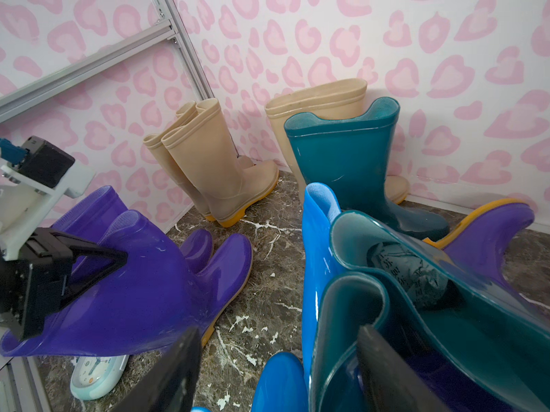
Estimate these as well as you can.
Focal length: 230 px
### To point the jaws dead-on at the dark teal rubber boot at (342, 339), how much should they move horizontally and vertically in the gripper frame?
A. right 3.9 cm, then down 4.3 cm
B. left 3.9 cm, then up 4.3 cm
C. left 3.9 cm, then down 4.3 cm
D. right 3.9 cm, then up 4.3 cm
A

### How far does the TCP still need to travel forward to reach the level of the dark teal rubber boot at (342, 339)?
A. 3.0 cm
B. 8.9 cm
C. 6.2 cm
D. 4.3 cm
A

